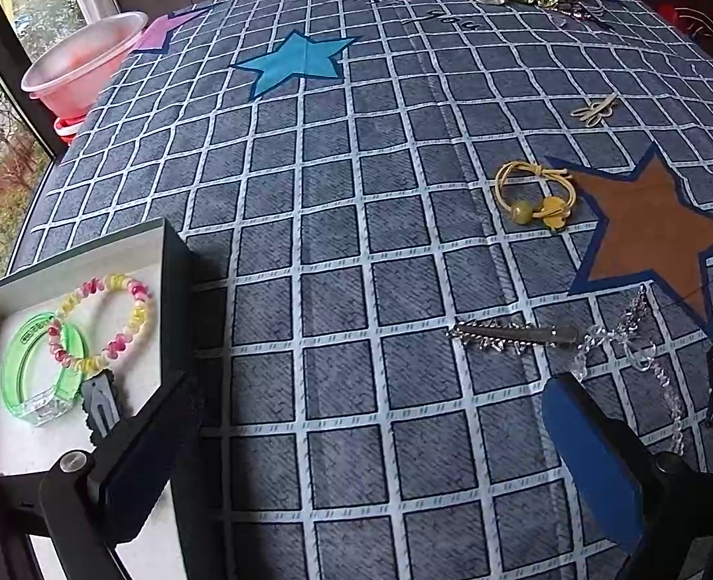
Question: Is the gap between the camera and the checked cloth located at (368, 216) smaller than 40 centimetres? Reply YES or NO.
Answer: YES

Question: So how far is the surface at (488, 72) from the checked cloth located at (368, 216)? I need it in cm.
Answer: 18.2

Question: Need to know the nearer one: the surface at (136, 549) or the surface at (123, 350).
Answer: surface at (136, 549)

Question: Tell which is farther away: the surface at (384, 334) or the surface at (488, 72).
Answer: surface at (488, 72)

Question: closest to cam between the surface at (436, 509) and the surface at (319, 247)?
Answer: surface at (436, 509)

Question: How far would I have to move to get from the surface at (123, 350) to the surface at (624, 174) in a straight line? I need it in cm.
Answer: 33.3

